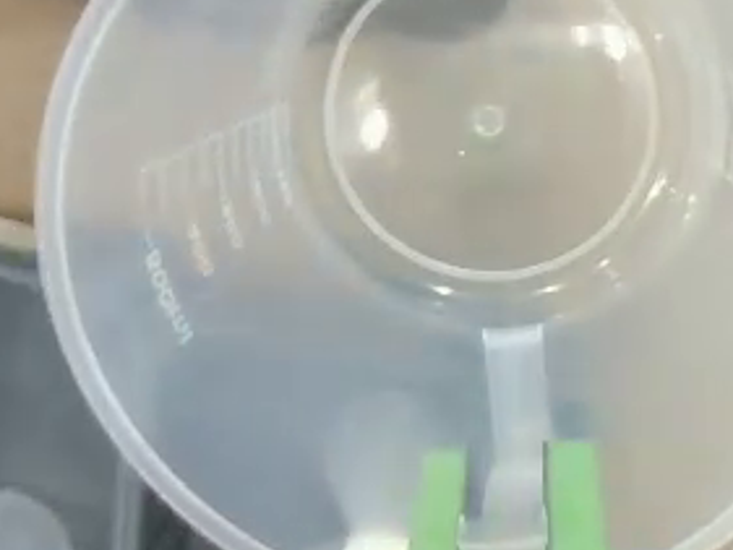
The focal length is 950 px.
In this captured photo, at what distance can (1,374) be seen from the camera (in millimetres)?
588

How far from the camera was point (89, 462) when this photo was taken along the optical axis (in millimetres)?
597

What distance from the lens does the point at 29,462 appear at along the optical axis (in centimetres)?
60.2

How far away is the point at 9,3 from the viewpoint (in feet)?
1.758

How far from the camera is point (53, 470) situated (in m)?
0.602

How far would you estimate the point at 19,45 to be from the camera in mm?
542

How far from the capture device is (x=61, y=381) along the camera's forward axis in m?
0.585

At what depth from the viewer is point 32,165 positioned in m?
0.560

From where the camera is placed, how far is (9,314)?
577 millimetres
